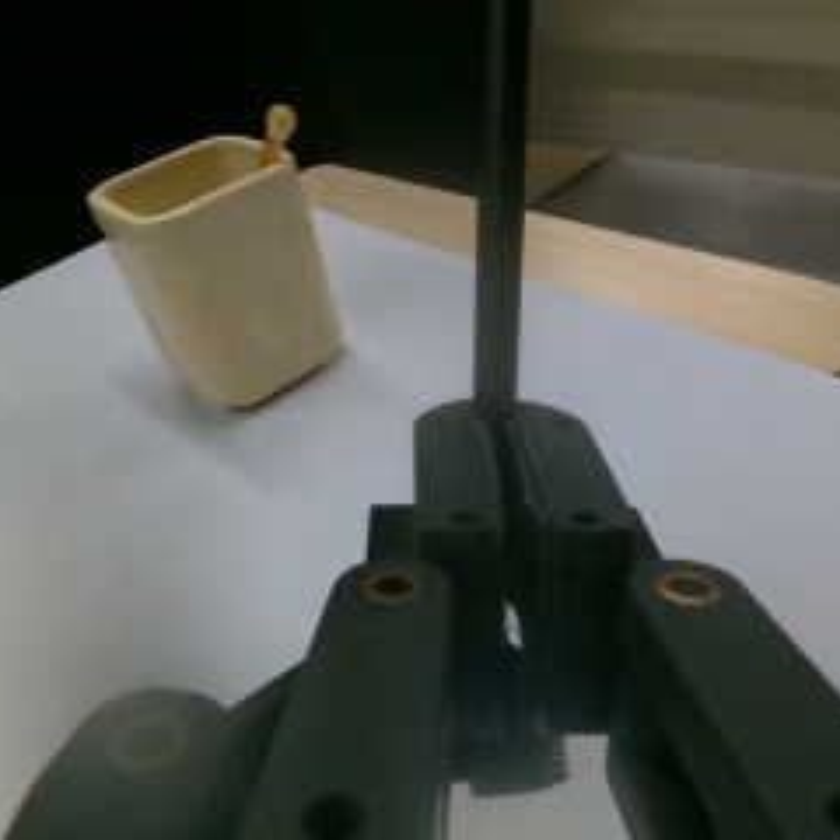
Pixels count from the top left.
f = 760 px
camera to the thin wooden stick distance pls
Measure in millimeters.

333 mm

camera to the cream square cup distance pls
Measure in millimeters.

339 mm

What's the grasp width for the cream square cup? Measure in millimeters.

91 mm

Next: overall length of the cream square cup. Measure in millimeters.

130 mm

